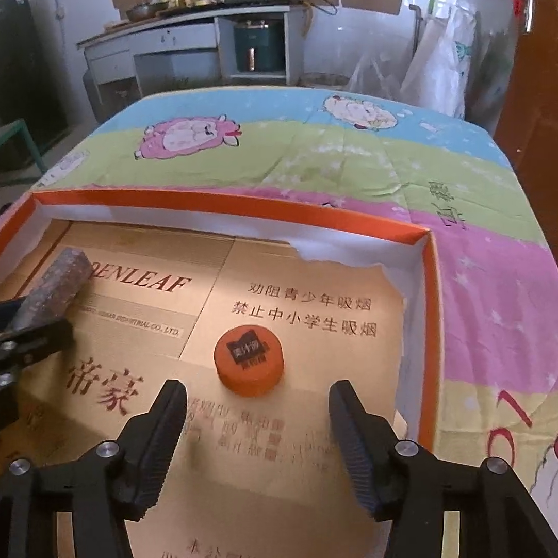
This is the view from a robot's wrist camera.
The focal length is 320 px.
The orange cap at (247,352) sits 13 cm from the camera.
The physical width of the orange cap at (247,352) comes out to 3 cm.
